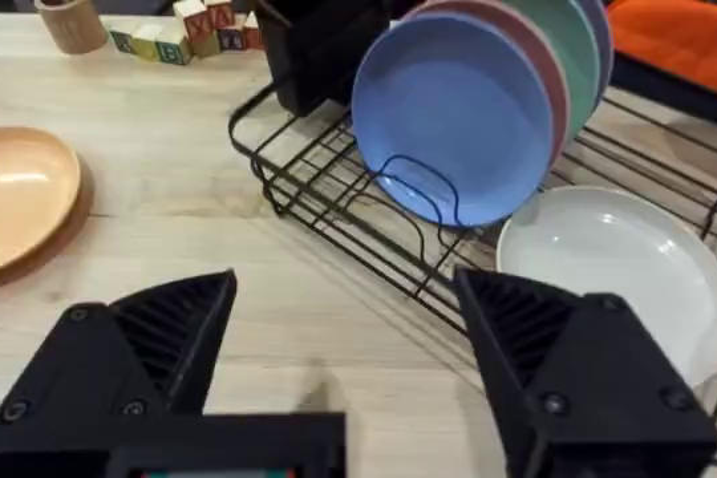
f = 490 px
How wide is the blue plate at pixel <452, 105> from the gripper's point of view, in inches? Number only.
6.8

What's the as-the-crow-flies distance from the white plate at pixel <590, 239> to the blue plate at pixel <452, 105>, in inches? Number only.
6.6

